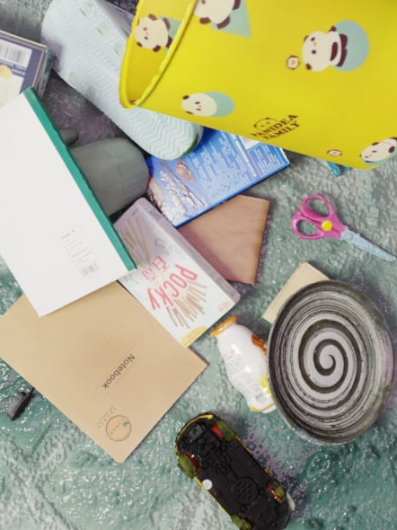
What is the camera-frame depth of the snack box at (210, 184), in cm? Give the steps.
Edge pixels: (160, 212), (278, 147)
True size parallel to the image plane ≈ 15.0 cm
Size in the image = √((278 − 160)² + (212 − 147)²) = 135 px
Focal length ≈ 820 px
Distance = focal length × true size ÷ size in the image = 820 × 15.0 ÷ 135 = 91.1 cm
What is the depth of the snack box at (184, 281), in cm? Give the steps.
Edge pixels: (115, 220), (215, 322)
True size parallel to the image plane ≈ 15.9 cm
Size in the image = √((215 − 115)² + (322 − 220)²) = 143 px
Distance = focal length × true size ÷ size in the image = 820 × 15.9 ÷ 143 = 91.2 cm
